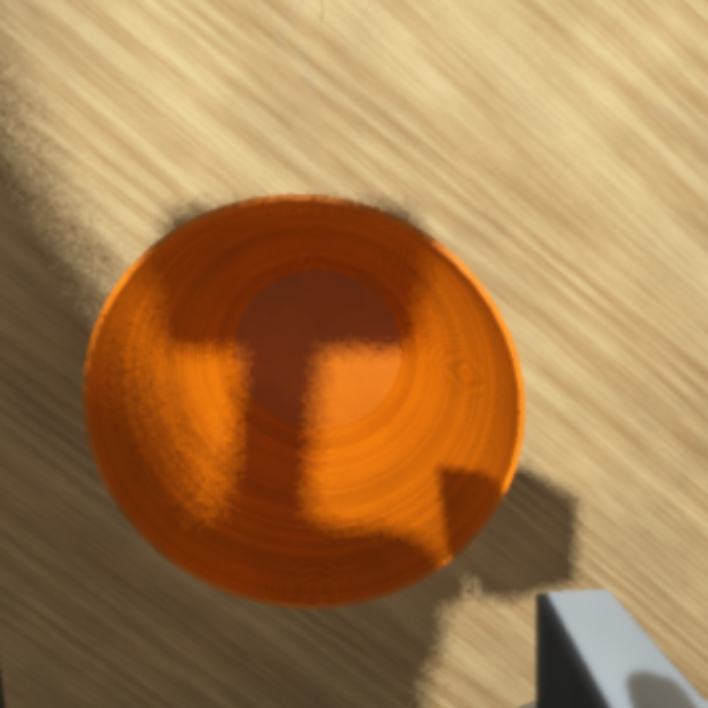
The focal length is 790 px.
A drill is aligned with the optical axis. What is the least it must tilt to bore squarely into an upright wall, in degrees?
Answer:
72
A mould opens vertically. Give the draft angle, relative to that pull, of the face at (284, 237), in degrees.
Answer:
35
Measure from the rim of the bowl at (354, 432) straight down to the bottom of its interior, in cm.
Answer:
5.9
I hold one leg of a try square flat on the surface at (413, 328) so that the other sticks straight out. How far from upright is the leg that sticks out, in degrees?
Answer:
48
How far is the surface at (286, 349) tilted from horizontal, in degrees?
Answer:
0
